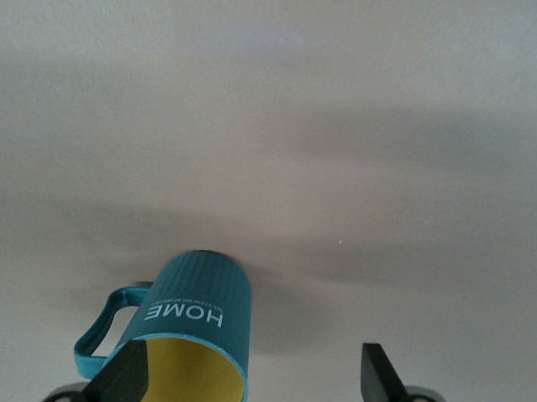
Question: what sideways move puts the gripper in line with the cup at (x=192, y=315)? Answer in centimeters.
Answer: Left by 3.9 cm

Question: how much further forward from the fingertips to the cup at (x=192, y=315)
Answer in centimeters.
Answer: 4.3 cm

